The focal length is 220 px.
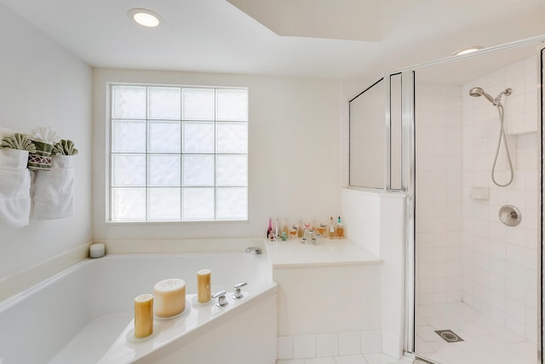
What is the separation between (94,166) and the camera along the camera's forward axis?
1.90m

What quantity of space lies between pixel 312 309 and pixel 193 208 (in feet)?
4.35

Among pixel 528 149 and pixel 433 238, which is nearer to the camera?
pixel 528 149

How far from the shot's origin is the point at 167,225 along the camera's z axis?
1.97m

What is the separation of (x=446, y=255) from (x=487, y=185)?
65 cm

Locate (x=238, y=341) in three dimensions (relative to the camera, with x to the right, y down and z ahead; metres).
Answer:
(-0.19, 0.86, 1.19)

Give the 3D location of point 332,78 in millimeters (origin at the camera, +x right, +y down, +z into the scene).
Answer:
(562, -973, 2072)

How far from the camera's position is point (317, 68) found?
6.16 feet

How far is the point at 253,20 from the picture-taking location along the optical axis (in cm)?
128

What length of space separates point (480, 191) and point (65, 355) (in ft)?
10.4

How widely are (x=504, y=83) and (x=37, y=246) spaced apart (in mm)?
3417

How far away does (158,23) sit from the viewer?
131 centimetres

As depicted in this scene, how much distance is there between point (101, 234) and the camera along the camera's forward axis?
1914 mm

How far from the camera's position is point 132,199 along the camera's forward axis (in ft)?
6.60

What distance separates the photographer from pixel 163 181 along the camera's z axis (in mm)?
2037

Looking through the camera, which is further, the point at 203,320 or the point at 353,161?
the point at 353,161

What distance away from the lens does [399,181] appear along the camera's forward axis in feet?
4.90

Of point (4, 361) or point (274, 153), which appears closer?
point (4, 361)

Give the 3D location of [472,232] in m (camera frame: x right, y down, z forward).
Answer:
(1.66, 0.42, 1.84)

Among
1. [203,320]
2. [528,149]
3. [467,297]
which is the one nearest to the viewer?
[203,320]

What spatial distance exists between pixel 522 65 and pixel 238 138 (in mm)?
2199

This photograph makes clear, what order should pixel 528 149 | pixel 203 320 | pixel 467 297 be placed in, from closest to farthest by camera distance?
pixel 203 320 < pixel 528 149 < pixel 467 297

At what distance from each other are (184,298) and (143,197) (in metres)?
1.27
